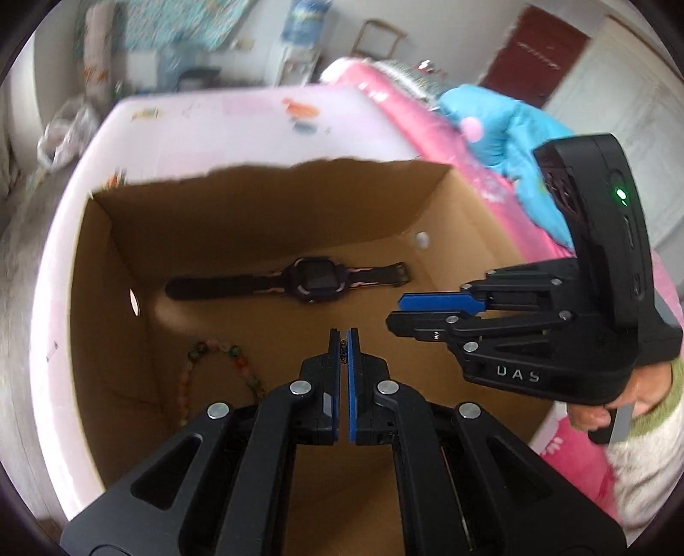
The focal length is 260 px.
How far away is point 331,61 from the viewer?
4.935 ft

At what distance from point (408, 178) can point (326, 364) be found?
181 millimetres

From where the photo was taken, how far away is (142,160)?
24.5 cm

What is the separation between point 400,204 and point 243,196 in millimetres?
153

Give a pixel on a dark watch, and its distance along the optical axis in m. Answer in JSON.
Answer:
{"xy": [308, 280], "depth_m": 0.221}

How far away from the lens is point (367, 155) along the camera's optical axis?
15.02 inches

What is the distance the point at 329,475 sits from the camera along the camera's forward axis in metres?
0.15

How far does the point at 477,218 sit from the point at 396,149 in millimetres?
244

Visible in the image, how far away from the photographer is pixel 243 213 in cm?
17.0

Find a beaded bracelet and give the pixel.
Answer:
(215, 364)

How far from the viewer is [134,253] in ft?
0.47

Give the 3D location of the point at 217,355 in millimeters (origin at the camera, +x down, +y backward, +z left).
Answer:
(62, -175, 96)

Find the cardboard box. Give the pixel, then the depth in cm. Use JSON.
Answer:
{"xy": [264, 223], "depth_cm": 18.9}

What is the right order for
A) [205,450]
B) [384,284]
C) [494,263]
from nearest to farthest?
[205,450] → [494,263] → [384,284]

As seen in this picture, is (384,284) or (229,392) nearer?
(229,392)

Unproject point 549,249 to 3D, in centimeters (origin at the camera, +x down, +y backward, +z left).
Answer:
(-4.8, -41.2, -41.4)

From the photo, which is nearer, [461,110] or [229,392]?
[229,392]

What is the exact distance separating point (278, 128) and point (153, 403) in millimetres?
403

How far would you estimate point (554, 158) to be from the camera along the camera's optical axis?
0.298ft

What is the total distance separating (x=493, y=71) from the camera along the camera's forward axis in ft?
6.03
